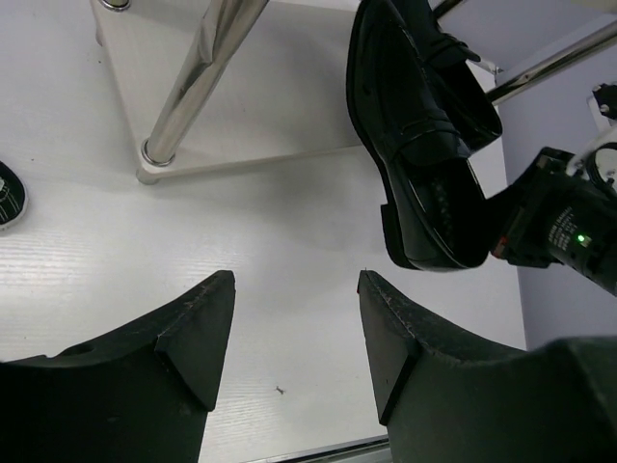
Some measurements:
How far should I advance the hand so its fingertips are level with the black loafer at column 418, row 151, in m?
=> 0.215 meters
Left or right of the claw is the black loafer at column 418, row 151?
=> right
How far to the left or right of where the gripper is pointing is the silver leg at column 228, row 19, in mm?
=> 38 millimeters to the left
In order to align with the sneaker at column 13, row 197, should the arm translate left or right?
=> left
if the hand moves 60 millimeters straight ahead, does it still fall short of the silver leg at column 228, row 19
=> yes
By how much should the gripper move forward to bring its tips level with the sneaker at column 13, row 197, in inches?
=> 5.5 inches
